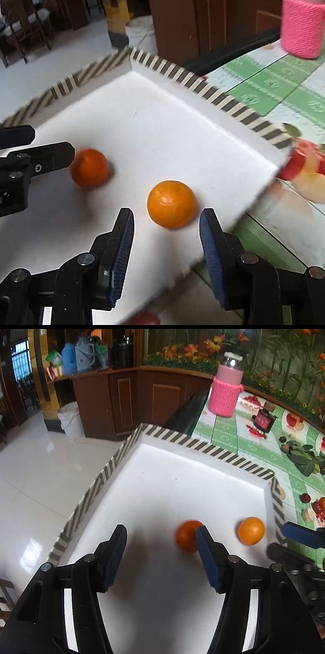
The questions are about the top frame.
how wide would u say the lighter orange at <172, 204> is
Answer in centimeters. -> 3.4
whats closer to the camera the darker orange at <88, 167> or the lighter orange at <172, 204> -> lighter orange
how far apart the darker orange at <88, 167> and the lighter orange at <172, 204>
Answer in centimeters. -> 7.4
